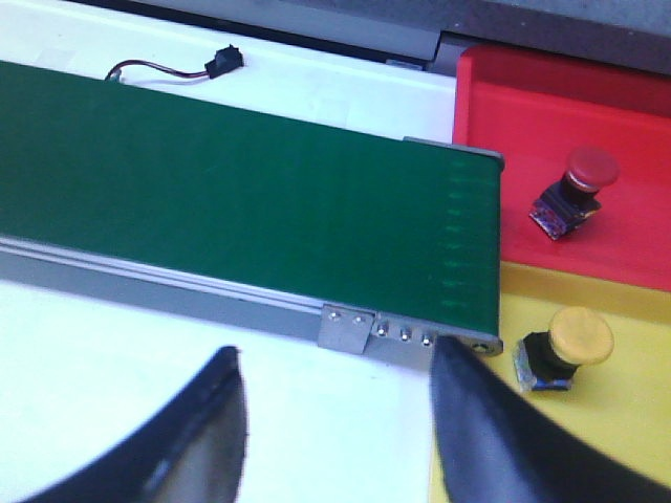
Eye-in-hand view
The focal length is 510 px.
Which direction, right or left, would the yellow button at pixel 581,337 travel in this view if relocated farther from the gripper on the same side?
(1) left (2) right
(2) right
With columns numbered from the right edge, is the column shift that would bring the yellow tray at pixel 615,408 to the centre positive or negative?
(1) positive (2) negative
(1) positive
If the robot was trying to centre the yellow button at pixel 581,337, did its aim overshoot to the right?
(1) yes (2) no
(2) no
